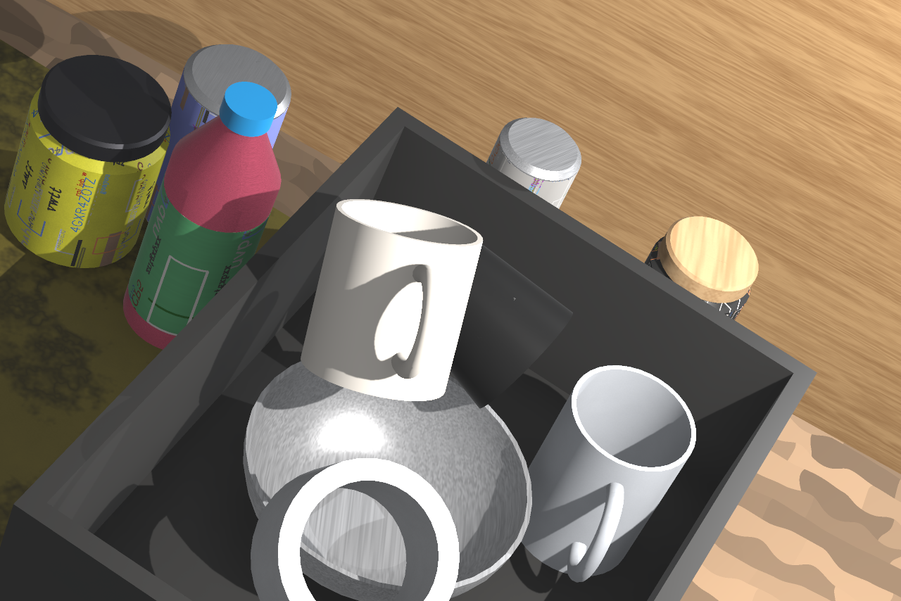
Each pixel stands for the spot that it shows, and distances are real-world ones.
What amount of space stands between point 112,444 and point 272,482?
153 millimetres

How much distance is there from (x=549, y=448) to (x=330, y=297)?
17.5 centimetres

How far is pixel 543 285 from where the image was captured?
142.0 cm

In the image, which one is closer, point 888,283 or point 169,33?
point 888,283

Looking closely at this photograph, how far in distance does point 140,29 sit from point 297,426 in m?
0.736

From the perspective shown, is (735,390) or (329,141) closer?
(735,390)

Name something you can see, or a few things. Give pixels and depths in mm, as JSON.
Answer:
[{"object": "mug", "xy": [598, 486], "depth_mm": 1308}, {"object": "bottle", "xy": [205, 215], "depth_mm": 1298}]

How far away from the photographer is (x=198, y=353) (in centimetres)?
124.8

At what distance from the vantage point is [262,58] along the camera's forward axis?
54.90 inches

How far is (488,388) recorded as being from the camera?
131.0 centimetres

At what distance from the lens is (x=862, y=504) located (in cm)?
148.5

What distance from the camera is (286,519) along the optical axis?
46.30 inches

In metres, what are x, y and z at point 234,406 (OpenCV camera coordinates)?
(-0.128, 0.063, 1.367)

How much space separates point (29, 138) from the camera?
4.426ft

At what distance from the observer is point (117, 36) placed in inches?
78.92

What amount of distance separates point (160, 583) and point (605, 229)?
869 millimetres

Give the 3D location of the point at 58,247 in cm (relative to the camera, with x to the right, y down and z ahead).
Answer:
(-23.5, -3.2, 138.1)

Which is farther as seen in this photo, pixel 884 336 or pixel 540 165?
pixel 884 336
